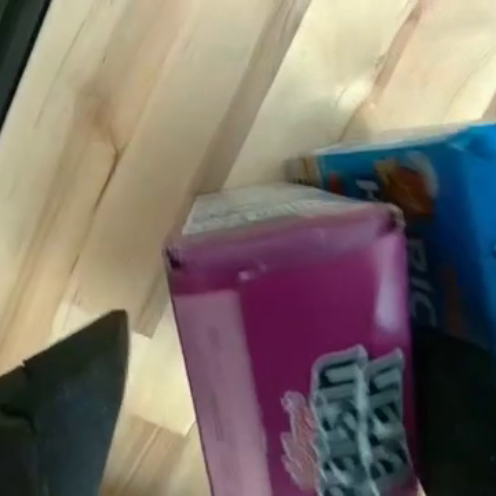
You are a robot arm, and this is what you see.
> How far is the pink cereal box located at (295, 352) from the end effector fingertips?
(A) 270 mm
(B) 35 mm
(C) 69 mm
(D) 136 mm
B
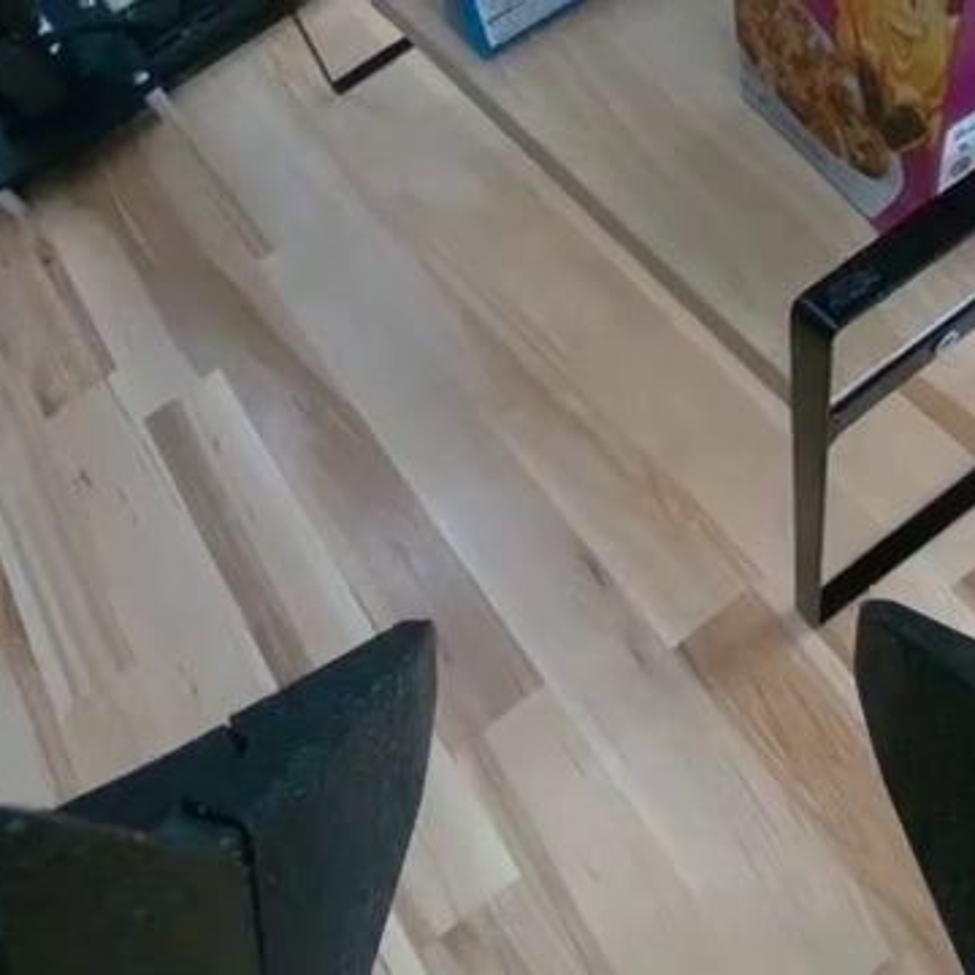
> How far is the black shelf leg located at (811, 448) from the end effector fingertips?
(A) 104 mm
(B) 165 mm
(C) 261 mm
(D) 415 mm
A
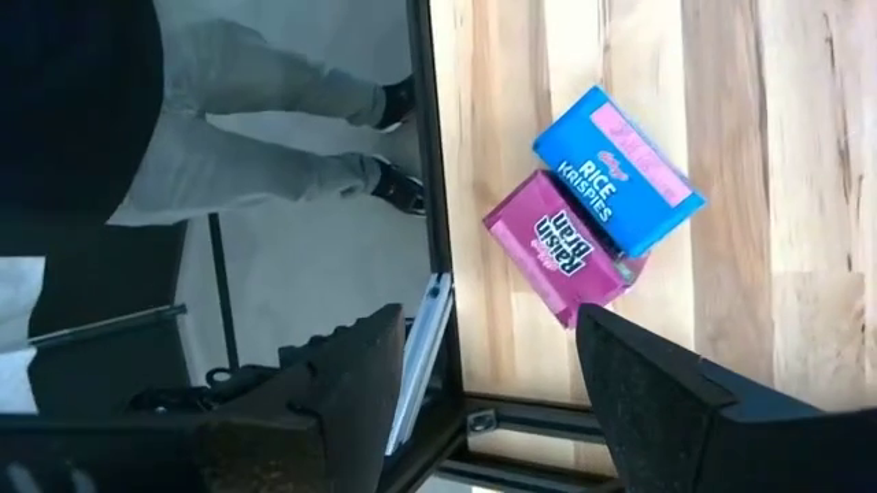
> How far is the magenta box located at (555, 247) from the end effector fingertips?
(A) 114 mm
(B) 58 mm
A
